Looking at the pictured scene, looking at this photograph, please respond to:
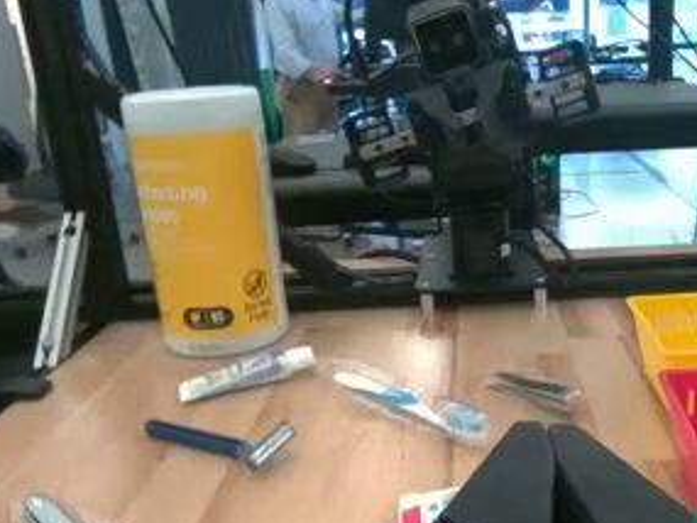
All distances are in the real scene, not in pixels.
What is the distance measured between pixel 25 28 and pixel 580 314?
530 mm

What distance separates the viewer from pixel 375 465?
47.8 centimetres

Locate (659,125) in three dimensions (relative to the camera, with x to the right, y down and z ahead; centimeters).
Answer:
(43.6, -19.2, 108.1)

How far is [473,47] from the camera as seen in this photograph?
1.898 ft

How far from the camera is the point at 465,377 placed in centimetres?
58.6

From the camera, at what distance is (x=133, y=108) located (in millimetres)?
640

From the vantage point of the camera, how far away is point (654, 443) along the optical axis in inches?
18.17

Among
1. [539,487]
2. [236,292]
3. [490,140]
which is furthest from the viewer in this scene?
[236,292]

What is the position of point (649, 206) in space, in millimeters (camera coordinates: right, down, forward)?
(1488, -278, 3799)

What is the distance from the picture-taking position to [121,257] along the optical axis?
77.9 centimetres

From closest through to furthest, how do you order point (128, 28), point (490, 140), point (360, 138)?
point (490, 140) < point (360, 138) < point (128, 28)

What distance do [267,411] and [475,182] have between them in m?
0.287

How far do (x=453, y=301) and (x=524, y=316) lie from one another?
0.076 meters

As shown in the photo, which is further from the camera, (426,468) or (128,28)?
(128,28)

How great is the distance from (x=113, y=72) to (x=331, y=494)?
47.7cm

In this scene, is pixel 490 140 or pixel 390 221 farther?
pixel 390 221

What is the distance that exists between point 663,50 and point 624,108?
470 mm

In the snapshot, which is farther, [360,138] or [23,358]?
[23,358]

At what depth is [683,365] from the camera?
458mm

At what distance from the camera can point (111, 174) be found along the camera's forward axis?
765 mm

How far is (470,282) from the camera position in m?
0.739

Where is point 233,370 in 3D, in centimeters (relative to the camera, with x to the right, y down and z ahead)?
(-8.3, 8.2, 61.3)

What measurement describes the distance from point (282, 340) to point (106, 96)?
0.265m
